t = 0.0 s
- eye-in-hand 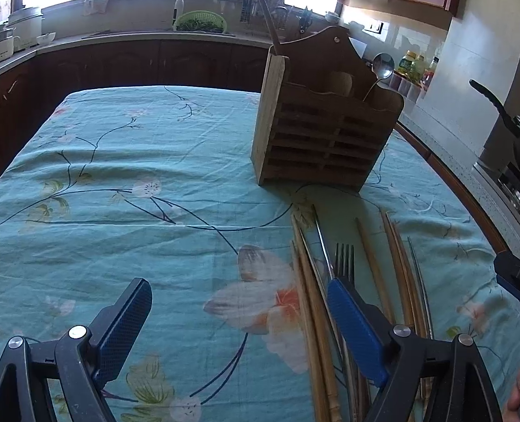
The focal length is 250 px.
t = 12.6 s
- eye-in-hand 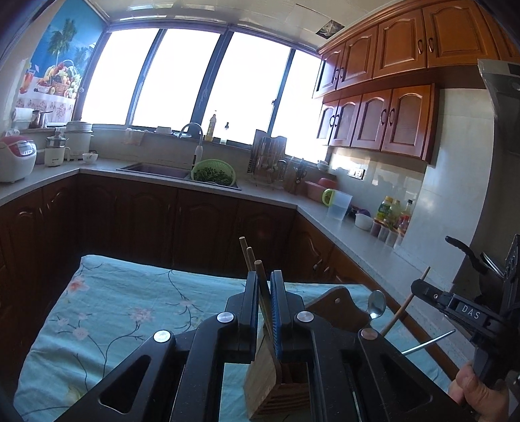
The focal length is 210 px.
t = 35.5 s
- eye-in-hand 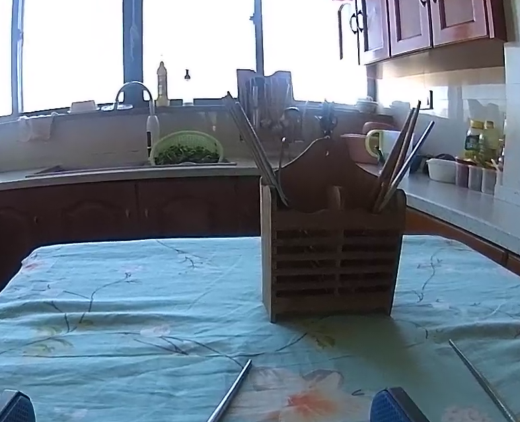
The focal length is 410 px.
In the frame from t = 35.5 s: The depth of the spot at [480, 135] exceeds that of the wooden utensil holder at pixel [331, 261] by 97.9 centimetres.
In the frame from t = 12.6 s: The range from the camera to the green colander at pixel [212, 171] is 140.3 centimetres.
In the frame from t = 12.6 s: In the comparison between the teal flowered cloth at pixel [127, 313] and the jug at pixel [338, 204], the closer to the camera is the teal flowered cloth.
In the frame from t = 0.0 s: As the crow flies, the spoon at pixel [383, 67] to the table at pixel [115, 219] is 36.2 centimetres.
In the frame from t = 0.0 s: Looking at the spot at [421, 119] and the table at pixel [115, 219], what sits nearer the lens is the table at pixel [115, 219].
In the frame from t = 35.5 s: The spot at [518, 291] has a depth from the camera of 54.6 centimetres.
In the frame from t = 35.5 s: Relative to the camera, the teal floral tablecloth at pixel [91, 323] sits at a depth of 41.3 centimetres.
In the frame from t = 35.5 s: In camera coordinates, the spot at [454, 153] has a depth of 171.1 centimetres.
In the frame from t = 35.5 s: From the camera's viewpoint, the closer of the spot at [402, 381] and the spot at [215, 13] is the spot at [402, 381].
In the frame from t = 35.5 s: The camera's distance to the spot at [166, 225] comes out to 148.9 centimetres.
